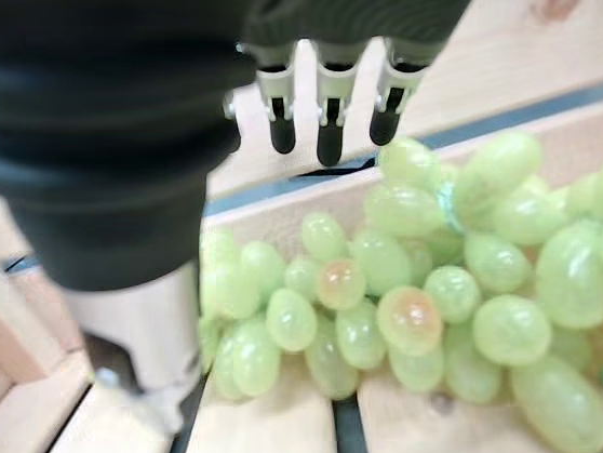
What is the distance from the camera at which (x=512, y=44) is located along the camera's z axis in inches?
6.99

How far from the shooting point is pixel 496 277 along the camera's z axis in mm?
118

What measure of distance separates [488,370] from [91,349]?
120mm

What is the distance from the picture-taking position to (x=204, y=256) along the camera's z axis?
190 millimetres

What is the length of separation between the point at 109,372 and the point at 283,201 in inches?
5.90

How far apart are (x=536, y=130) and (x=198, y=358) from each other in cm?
21.2

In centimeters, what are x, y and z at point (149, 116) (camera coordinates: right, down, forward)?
(-2.1, -1.5, 4.6)

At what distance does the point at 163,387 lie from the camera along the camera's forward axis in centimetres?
6.8

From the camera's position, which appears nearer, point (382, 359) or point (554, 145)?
point (382, 359)

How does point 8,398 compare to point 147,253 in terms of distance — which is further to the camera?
point 8,398

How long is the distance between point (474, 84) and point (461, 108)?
13 millimetres

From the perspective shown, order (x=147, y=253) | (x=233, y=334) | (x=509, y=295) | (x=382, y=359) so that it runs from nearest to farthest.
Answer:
(x=147, y=253)
(x=509, y=295)
(x=382, y=359)
(x=233, y=334)

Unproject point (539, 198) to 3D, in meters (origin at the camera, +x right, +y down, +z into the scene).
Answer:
(0.081, -0.010, 0.121)

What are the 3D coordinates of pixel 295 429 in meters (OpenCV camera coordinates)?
(-0.003, 0.082, 0.137)

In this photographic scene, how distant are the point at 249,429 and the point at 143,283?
4.53 inches

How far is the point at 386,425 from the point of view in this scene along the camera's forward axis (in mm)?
127

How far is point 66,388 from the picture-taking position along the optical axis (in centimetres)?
19.6

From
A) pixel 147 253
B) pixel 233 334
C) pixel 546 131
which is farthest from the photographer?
pixel 546 131

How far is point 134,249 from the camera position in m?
0.053

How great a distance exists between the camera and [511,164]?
0.125 metres

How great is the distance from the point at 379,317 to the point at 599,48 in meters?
0.183

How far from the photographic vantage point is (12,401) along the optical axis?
7.80 inches

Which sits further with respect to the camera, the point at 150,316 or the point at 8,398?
the point at 8,398
